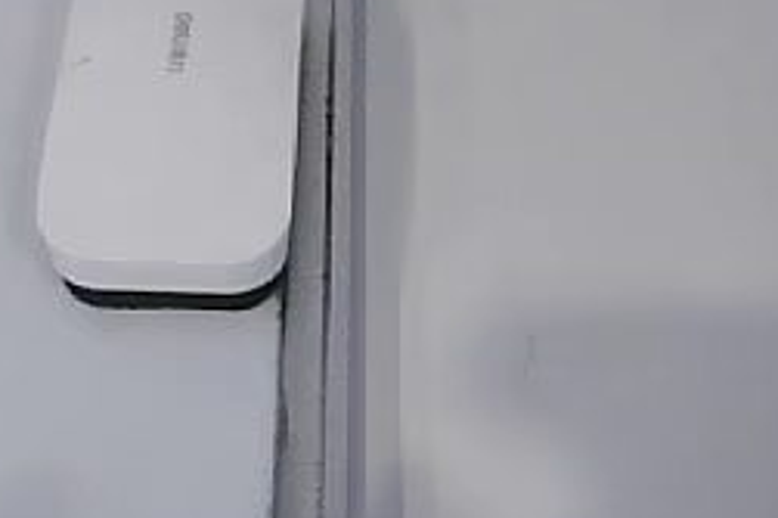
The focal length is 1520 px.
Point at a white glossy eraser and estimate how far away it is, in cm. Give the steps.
Location: (168, 165)
Edge pixels: (56, 98), (295, 113)
Span in pixels = √((295 − 56)² + (113 − 98)²) = 239 px
Physical span ≈ 6.0 cm
Distance = focal length × physical span / span in pixels = 1520 × 6.0 / 239 = 38.2 cm
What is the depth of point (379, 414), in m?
0.368
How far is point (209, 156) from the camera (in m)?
0.372
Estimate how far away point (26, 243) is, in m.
0.390
